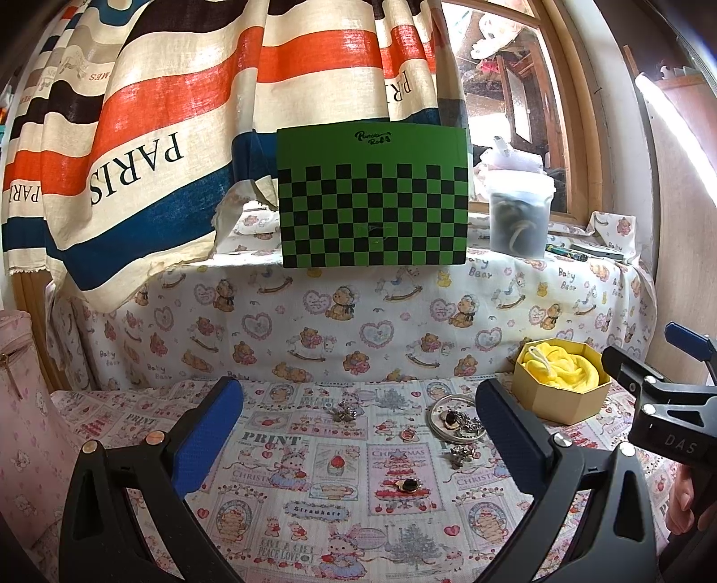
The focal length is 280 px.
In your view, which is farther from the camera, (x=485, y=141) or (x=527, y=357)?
(x=485, y=141)

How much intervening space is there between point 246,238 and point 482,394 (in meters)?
0.371

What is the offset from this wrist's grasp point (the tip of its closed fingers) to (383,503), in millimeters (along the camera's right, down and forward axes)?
(20, 111, 25)

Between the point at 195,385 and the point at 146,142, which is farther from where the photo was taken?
the point at 195,385

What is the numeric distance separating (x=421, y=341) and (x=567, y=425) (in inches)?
7.58

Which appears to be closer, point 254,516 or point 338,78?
point 254,516

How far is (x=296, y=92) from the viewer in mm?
278

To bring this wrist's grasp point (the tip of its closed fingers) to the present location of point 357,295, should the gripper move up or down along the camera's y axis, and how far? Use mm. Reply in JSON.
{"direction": "up", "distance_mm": 39}

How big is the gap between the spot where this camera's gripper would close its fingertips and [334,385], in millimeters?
183

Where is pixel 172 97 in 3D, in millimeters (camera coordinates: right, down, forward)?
(-210, -230, 197)

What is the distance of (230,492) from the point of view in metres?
0.154

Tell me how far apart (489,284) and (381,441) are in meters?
0.196

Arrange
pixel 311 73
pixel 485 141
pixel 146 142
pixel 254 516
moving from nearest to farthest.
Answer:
pixel 254 516 → pixel 146 142 → pixel 311 73 → pixel 485 141

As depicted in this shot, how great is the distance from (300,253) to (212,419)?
188 mm

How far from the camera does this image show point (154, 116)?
0.193 metres

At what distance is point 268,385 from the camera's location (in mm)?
305

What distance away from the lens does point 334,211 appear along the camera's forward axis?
0.763ft

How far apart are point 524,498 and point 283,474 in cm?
18.6

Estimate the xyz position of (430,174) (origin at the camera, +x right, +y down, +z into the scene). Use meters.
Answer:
(0.066, -0.110, 0.220)

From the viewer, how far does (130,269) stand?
0.246 m

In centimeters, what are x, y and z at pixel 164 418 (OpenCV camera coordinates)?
(-21.3, 13.2, 23.0)

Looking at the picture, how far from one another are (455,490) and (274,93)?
1.534ft

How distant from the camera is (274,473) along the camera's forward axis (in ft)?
0.580

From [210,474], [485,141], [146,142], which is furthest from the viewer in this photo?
[485,141]

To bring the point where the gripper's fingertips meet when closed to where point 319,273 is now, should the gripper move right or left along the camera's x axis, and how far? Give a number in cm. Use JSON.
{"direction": "left", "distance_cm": 3.7}

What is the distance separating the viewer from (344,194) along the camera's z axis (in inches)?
8.95

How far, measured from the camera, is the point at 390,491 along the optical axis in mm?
167
